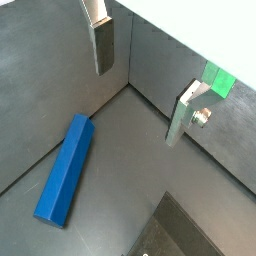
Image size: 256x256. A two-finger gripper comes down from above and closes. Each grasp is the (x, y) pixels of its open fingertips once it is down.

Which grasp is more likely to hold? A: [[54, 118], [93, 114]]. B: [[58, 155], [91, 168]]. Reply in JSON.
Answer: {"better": "B", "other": "misses"}

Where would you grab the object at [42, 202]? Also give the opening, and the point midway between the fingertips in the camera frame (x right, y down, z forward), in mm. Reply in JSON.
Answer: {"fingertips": [[54, 157], [92, 178]], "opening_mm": 84, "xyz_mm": [-98, 54, 292]}

